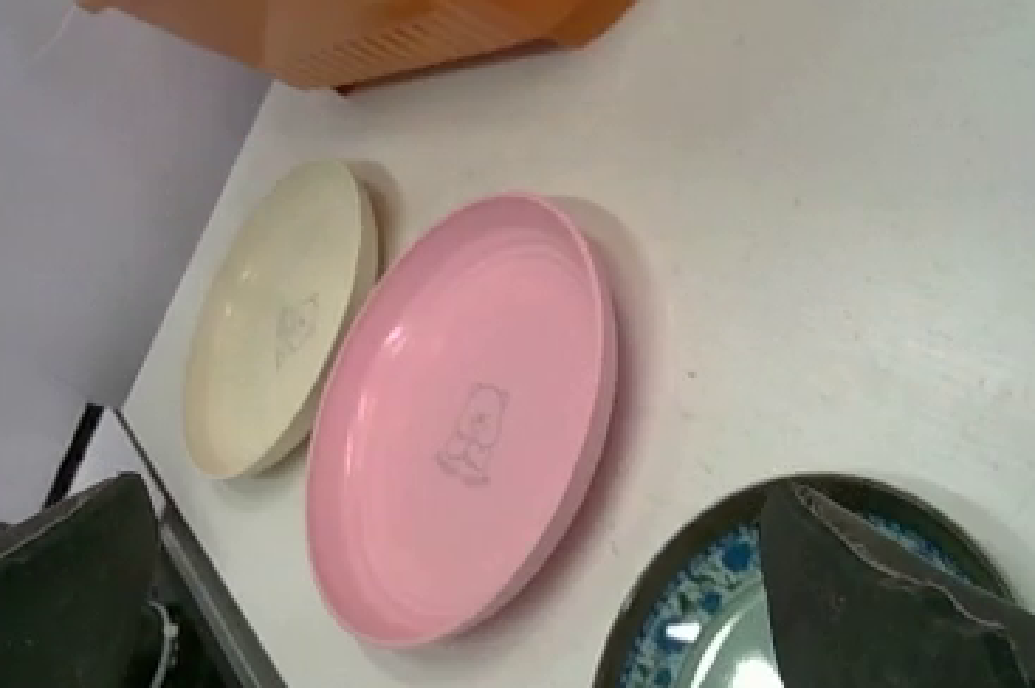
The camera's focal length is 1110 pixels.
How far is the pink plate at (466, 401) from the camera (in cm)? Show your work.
Real size: about 19.4 cm
Edge pixels: (388, 644), (536, 200)
Size in the image = sqrt((536 - 388)^2 + (644 - 200)^2) = 468 px
Distance = focal length * real size / size in the image = 1110 * 19.4 / 468 = 46.0 cm
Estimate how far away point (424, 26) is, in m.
0.539
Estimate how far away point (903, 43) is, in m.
0.369
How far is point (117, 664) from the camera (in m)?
0.136
